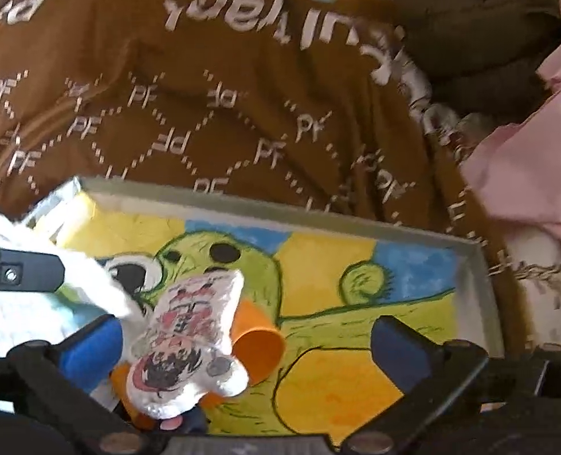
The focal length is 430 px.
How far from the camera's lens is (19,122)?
38.5cm

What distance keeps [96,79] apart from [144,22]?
0.104 m

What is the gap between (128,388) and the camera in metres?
0.195

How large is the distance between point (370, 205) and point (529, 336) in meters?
0.182

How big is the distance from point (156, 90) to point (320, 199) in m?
0.215

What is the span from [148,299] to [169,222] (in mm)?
81

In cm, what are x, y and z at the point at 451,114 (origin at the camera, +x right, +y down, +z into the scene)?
(24.1, -15.6, 54.5)

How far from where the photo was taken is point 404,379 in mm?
109

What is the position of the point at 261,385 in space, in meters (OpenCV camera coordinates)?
(-0.010, 0.095, 0.244)

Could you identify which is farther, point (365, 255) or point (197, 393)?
point (365, 255)

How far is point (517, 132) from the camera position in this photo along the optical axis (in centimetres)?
34.7

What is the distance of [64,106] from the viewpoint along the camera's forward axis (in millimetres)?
392

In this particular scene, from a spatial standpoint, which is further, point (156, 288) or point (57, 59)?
point (57, 59)

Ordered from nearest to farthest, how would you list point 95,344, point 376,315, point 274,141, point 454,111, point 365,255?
1. point 95,344
2. point 376,315
3. point 365,255
4. point 274,141
5. point 454,111

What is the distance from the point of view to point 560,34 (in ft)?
1.222

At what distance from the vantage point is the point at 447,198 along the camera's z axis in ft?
1.165

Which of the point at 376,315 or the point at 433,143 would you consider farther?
the point at 433,143

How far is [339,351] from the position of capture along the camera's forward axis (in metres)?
0.267

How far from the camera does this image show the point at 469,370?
0.078 meters

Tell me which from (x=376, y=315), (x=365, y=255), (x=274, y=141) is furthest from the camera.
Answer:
(x=274, y=141)

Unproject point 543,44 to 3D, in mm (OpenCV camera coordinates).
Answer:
(321, -215, 405)

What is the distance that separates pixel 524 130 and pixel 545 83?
0.376 feet

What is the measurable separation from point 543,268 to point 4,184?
48.6 cm
